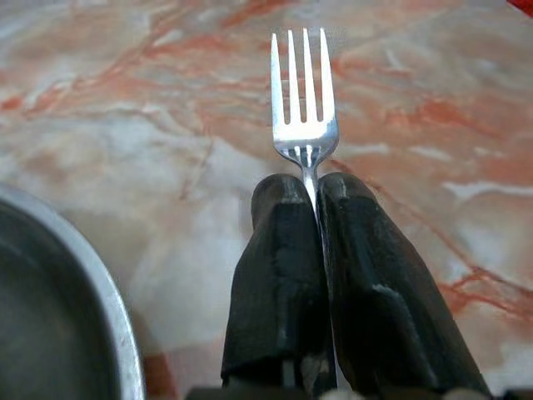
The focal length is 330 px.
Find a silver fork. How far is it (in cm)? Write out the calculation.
Pixel: (306, 142)
Edges: (272, 124), (335, 120)
Apparent size = √((335 − 272)² + (124 − 120)²) = 63 px
True size ≈ 2.5 cm
Depth = focal length × true size / apparent size = 330 × 2.5 / 63 = 13.1 cm
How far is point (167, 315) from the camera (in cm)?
12.4
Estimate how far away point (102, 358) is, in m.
0.092
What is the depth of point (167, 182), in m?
0.167
